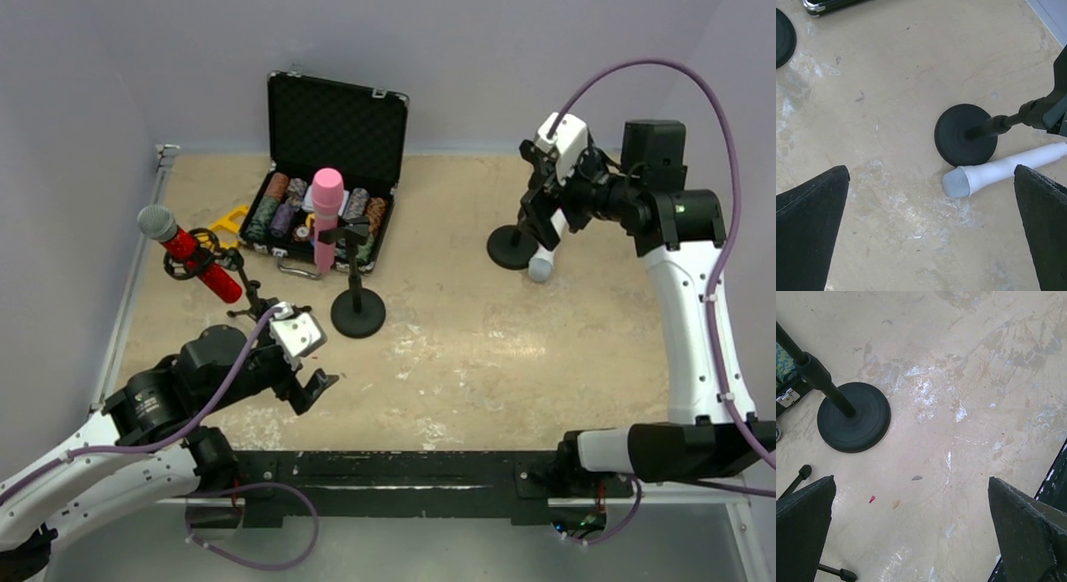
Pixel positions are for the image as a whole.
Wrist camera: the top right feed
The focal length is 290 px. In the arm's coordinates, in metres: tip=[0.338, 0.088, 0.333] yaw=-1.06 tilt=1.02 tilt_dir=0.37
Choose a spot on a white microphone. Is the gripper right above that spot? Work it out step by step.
White microphone: at (1005, 169)
Spot straight below the gripper: (886, 190)
Error right in the picture ≈ 0.185 m
Error up in the picture ≈ 0.034 m
Picture right, in the arm's axes = (cos(yaw), sin(yaw)) = (cos(-1.06), sin(-1.06)) = (0.489, -0.872)
Picture up, in the arm's axes = (-sin(yaw), cos(yaw)) = (0.872, 0.489)
Move = error right × picture right + error up × picture up = 0.185 × (0.489, -0.872) + 0.034 × (0.872, 0.489) = (0.120, -0.145) m
Target = tip + move = (0.338, 0.088) + (0.120, -0.145) = (0.458, -0.057) m
Length of the move = √(0.120² + (-0.145)²) = 0.188 m
Lined up (within 0.02 m)? 0.188 ≥ 0.02, so no
